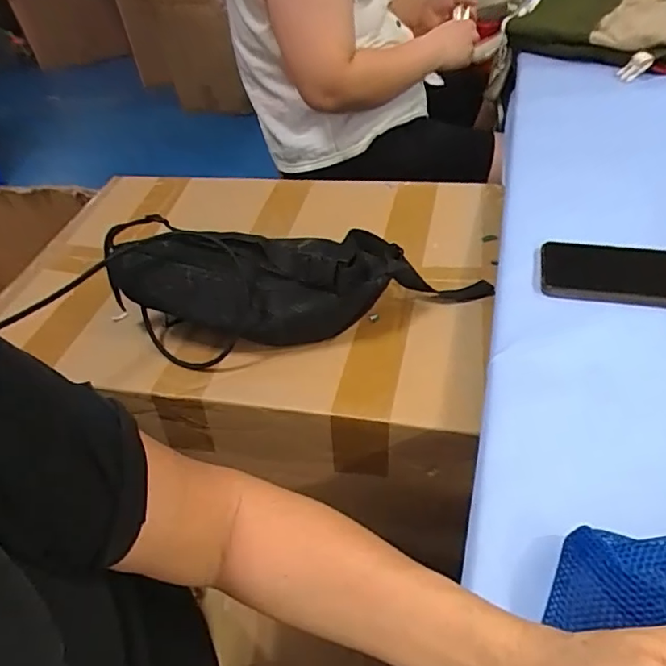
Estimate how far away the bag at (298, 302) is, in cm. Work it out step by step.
Edge pixels: (105, 264), (495, 292)
Real span ≈ 41.0 cm
Span in the image = √((495 − 105)² + (292 − 264)²) = 391 px
Focal length ≈ 540 px
Distance = focal length × real span ÷ span in the image = 540 × 41.0 ÷ 391 = 56.6 cm
